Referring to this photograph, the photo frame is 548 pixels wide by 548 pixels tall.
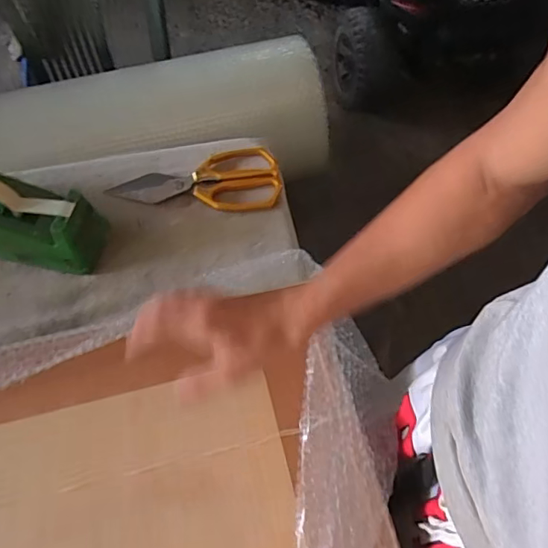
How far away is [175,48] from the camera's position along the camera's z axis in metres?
1.986

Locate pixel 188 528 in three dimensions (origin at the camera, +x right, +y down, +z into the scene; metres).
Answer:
(-0.078, 0.232, 0.462)

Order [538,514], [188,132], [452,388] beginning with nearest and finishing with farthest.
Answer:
1. [538,514]
2. [452,388]
3. [188,132]

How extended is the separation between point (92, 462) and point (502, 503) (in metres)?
0.360

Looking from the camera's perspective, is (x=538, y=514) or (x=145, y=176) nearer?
(x=538, y=514)

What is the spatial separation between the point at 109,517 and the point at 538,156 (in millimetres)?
460

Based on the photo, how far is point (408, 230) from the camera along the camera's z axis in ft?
1.304

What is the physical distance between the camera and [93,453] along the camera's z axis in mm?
489

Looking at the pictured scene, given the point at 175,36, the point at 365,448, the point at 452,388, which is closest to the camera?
the point at 452,388

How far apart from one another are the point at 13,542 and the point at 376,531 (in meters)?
0.324

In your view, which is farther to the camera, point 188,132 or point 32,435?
point 188,132

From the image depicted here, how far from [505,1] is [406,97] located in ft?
1.247

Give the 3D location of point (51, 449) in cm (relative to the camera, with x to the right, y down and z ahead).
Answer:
(-21.7, 17.1, 48.9)

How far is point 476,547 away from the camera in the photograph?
38.9 cm

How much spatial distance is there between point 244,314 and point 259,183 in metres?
0.281

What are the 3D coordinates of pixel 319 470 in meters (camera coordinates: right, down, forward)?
(0.042, 0.180, 0.465)

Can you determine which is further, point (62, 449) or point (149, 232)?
point (149, 232)

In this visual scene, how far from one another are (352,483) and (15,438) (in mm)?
328

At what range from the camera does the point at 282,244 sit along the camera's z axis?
2.068 feet

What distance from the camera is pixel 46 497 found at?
469 mm

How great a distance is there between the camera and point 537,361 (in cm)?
30.0

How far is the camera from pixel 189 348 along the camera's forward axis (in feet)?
1.371

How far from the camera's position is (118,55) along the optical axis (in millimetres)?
1956
